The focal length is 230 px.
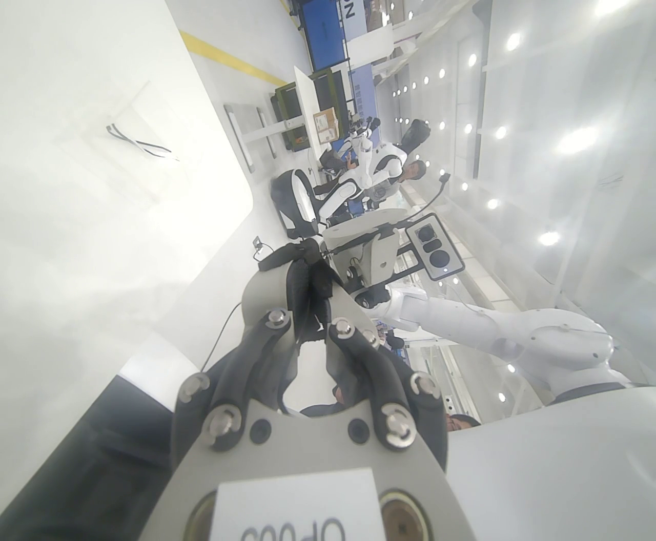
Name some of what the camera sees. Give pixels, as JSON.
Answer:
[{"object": "clear bag", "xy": [91, 164]}]

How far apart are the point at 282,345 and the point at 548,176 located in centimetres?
539.2

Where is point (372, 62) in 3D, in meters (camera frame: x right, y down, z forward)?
(1.369, -4.931, 5.474)

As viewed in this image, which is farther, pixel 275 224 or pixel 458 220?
pixel 458 220

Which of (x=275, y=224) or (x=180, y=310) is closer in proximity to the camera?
(x=180, y=310)

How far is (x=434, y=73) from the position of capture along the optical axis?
5484mm

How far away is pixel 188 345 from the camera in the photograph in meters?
1.086

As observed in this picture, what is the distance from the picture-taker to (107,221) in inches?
9.22

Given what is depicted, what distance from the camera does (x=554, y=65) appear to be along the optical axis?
3.259 m

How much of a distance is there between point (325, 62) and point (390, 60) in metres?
2.069

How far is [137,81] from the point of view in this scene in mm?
296

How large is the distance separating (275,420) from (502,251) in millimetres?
6119

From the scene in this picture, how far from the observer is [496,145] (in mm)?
4382

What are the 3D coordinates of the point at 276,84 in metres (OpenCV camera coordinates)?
(-0.504, -2.370, 2.945)

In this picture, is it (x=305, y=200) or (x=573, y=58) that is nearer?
(x=305, y=200)

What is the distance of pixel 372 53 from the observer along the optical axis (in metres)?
5.059

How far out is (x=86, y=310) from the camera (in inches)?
8.06

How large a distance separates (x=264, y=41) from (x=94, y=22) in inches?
141.49
